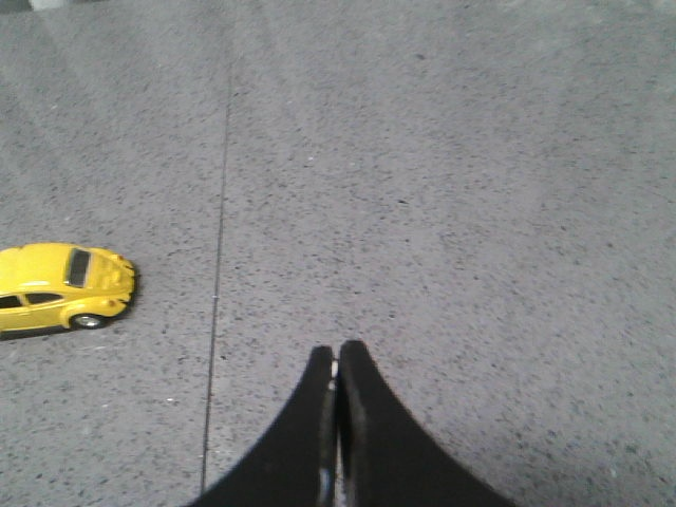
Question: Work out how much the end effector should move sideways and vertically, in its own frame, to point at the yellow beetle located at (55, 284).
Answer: 0.158 metres to the left / 0.052 metres down

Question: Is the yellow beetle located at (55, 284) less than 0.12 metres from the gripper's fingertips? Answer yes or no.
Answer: no

